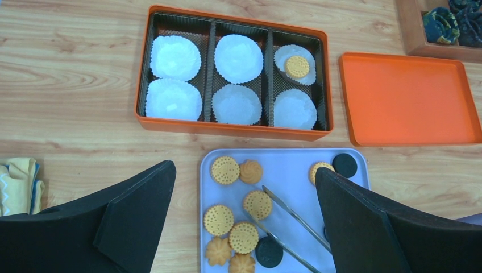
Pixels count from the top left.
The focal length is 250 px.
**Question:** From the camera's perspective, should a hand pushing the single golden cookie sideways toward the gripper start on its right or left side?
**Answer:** right

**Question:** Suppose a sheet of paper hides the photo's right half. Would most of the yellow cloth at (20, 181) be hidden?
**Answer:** no

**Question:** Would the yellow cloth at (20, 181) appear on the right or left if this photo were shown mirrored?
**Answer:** right

